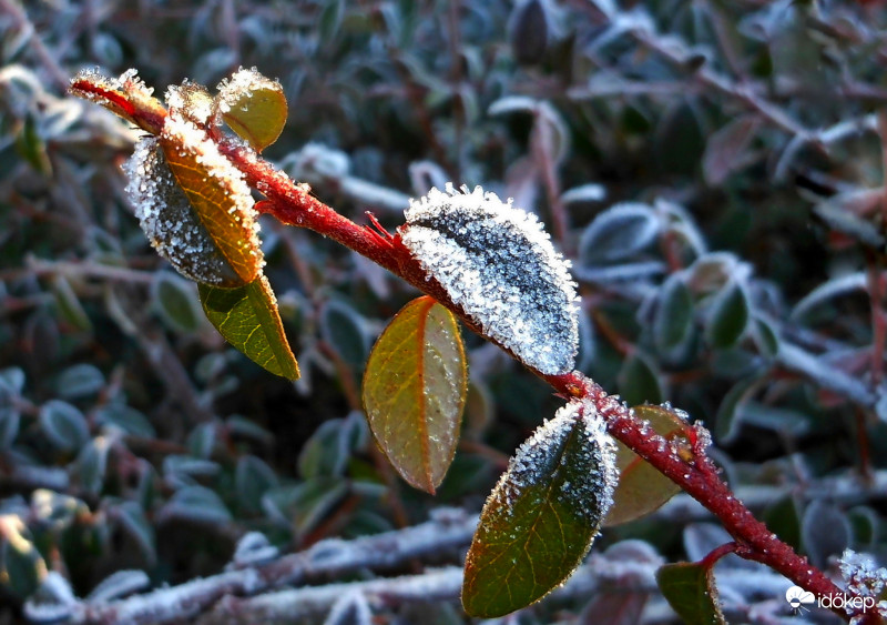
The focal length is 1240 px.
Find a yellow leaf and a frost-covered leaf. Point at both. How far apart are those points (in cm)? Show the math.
Yellow leaf: pixel (417, 392), depth ≈ 11.8 cm
Frost-covered leaf: pixel (542, 513), depth ≈ 10.9 cm
Offset across the image ≈ 1.5 cm
Depth offset = 11.8 − 10.9 = 0.9 cm
Straight-line distance = √(offset across the image² + depth offset²) = √(1.5² + 0.9²) = 1.7 cm
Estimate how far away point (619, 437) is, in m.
0.111
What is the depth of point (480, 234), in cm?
10.8
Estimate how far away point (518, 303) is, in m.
0.105
